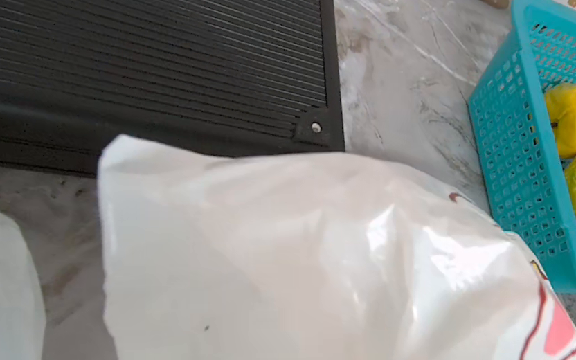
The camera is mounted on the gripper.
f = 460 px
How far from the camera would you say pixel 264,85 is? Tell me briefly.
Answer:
The z-distance from the camera to pixel 264,85 is 296 mm.
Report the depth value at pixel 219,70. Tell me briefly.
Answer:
Pixel 219,70 appears at a camera distance of 286 mm.
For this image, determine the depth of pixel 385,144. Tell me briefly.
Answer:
Measured from the camera, pixel 385,144 is 392 mm away.
